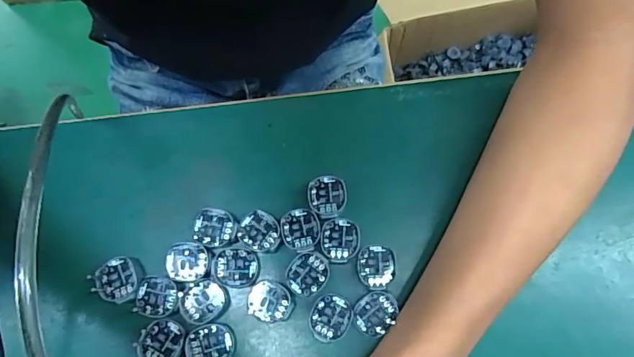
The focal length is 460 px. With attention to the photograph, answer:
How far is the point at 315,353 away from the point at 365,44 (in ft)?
1.242

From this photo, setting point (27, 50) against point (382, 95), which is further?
point (27, 50)

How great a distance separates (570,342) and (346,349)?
14.2 centimetres

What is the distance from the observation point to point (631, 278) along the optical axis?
0.292 m

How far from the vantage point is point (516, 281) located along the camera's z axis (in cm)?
24.8

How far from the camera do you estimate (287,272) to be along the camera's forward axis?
0.948 feet

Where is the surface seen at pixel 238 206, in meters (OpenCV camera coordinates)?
(-0.053, 0.018, 0.304)

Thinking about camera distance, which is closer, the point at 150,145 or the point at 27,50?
the point at 150,145

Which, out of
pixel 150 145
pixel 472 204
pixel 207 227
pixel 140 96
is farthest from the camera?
pixel 140 96

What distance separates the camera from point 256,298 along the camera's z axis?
285 mm

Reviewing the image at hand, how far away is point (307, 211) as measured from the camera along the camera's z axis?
0.981 feet

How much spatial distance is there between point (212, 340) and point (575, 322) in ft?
0.748

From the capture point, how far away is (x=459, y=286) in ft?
0.790

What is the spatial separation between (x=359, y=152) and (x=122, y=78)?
0.344m

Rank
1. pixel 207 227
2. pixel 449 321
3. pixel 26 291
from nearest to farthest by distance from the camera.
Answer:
pixel 26 291 → pixel 449 321 → pixel 207 227

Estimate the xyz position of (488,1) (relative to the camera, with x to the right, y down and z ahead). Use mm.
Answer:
(350, -361, 929)

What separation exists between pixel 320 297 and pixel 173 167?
135 mm

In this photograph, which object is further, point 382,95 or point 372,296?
point 382,95

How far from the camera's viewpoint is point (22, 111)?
1.157 meters

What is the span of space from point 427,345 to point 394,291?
5.1 cm

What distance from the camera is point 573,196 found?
244 mm

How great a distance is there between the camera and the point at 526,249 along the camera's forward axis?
0.805 feet

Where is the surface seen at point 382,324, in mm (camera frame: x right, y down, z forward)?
(40, 89, 279)
